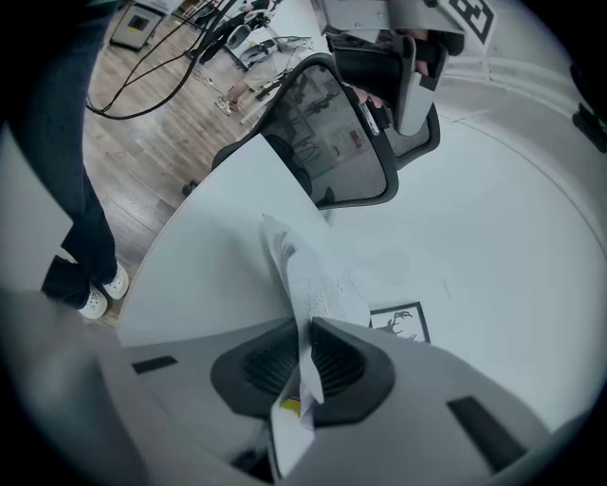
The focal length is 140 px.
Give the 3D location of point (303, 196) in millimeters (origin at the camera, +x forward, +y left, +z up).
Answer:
(320, 4, 110)

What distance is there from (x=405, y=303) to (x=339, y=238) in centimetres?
45.4

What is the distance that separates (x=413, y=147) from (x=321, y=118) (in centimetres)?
29.4

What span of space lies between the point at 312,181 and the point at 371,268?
1.442 ft

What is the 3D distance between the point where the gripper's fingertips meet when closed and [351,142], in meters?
0.47

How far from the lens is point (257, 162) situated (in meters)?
0.20

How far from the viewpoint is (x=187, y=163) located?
899mm

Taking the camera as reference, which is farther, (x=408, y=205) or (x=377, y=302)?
(x=408, y=205)

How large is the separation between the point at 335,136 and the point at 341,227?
0.51 m

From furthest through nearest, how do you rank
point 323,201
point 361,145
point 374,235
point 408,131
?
point 374,235 > point 323,201 > point 361,145 > point 408,131

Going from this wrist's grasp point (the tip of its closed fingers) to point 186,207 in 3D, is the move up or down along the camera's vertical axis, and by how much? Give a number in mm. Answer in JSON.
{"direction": "up", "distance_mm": 83}

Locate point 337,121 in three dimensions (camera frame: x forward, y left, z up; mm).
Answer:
(338, -95, 365)

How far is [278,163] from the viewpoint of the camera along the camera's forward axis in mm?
262

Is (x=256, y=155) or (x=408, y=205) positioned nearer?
(x=256, y=155)

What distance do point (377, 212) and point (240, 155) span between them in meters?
0.75

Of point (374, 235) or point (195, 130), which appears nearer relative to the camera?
point (374, 235)

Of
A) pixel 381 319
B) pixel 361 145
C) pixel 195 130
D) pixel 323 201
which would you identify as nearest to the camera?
pixel 361 145

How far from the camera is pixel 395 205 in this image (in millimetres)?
683

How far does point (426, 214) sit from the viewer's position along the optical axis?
556mm

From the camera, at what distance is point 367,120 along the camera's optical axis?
27.7 cm

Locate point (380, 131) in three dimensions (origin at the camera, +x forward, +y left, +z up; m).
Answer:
(0.288, -0.197, 0.295)

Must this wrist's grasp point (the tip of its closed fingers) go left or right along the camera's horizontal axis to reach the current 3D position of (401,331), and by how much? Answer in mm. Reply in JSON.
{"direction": "right", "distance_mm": 323}

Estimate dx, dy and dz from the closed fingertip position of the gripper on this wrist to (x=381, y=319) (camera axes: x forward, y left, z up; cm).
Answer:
(31.1, -26.6, -19.8)

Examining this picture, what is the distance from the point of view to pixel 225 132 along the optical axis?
1.28m

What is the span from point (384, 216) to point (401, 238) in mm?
165

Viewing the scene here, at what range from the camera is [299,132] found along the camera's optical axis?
1.377ft

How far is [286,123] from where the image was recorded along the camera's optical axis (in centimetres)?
41.0
